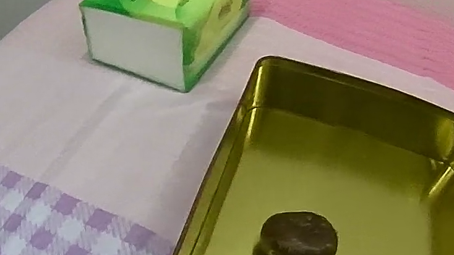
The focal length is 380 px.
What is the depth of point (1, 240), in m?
0.214
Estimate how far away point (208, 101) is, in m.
0.283
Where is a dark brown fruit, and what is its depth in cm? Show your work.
Pixel: (294, 244)
Edge pixels: (257, 241), (336, 249)
Size in pixels = √((336 - 257)² + (249 - 241)²) = 79 px
Real size ≈ 4.1 cm
Depth = focal length · real size / size in pixels = 380 · 4.1 / 79 = 19.7 cm
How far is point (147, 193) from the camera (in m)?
0.232
